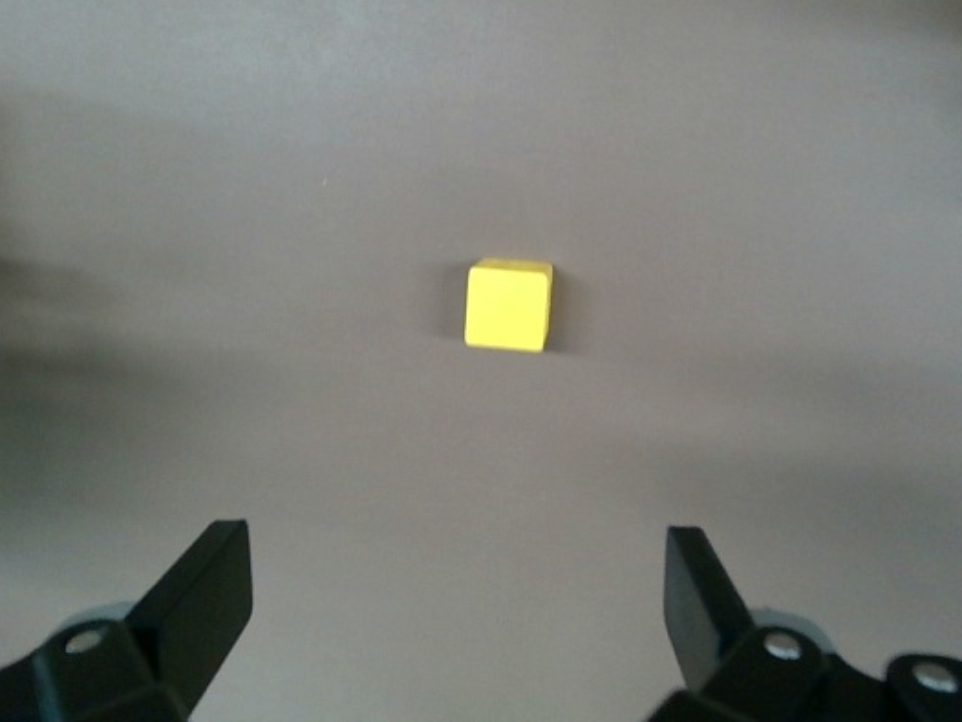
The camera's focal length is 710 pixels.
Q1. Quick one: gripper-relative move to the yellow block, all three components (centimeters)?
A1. right: 1.2 cm; up: 2.5 cm; forward: 27.0 cm

